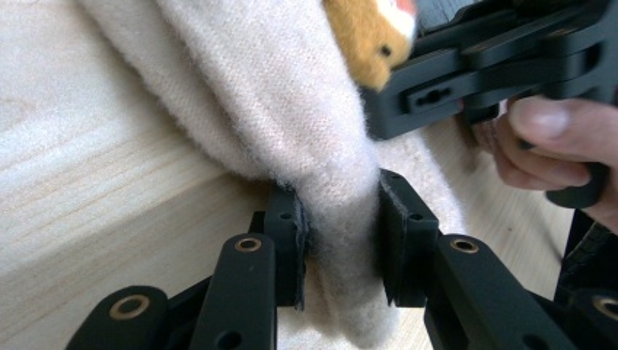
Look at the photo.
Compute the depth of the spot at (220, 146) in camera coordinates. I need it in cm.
Around 9.4 cm.
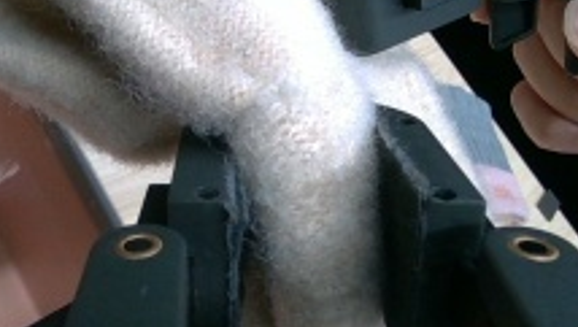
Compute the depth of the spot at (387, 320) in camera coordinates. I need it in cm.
Around 9.2 cm.
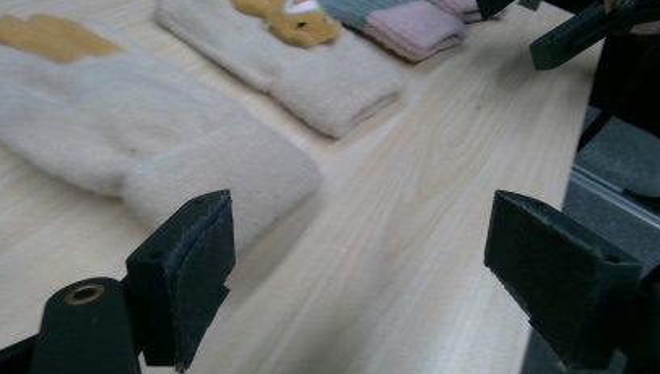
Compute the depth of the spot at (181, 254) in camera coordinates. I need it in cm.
Around 6.8 cm.
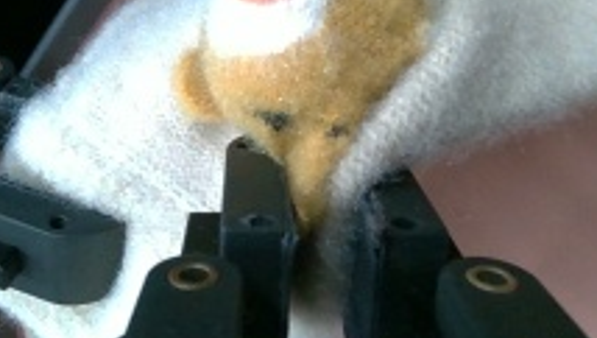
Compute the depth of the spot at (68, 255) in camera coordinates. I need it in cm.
Around 9.8 cm.
